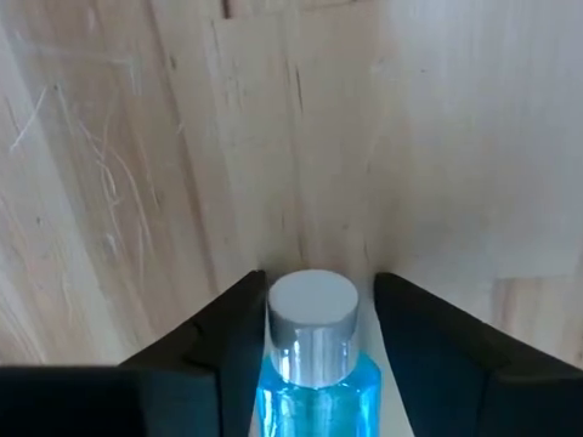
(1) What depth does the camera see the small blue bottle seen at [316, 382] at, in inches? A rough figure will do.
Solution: 4 inches.
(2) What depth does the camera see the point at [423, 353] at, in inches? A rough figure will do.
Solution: 3 inches.
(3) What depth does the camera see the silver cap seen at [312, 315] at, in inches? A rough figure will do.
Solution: 3 inches.
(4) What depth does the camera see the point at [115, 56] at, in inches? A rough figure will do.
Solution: 3 inches.
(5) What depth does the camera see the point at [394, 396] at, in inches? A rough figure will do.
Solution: 5 inches.
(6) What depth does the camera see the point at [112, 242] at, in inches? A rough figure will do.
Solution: 4 inches.
